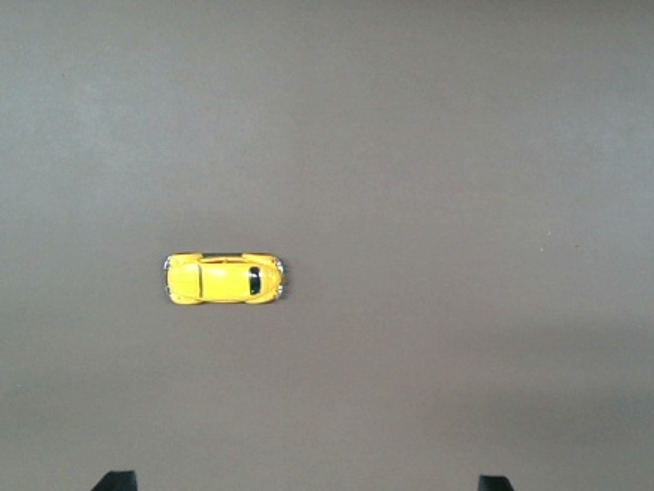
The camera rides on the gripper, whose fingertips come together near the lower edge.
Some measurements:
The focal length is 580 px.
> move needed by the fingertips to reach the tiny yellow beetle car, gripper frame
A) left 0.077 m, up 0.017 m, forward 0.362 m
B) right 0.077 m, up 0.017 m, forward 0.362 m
A
